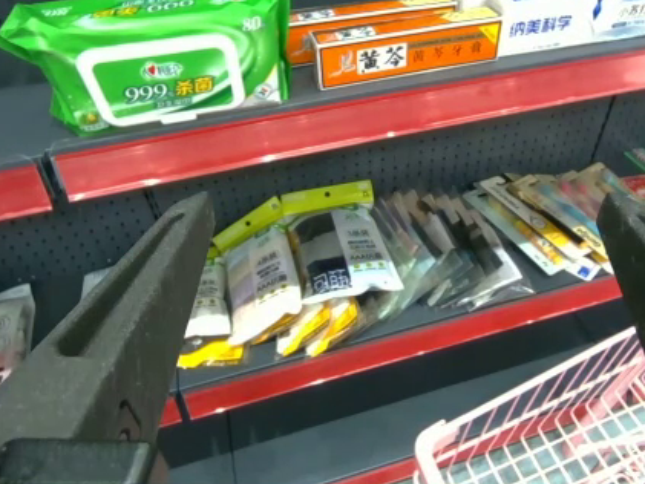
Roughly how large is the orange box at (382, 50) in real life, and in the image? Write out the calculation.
True size ≈ 17.6 cm
Endpoints: (318, 61), (498, 32)
Size in pixels = √((498 - 318)² + (61 - 32)²) = 182 px
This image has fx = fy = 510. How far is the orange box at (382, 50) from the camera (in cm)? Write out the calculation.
Depth = focal length · true size / size in pixels = 510 · 17.6 / 182 = 49.3 cm
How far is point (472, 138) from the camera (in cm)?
91.3
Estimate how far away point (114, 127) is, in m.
0.425
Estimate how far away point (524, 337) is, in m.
1.134
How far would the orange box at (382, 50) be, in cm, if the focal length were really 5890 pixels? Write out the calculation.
Depth = focal length · true size / size in pixels = 5890 · 17.6 / 182 = 569.6 cm
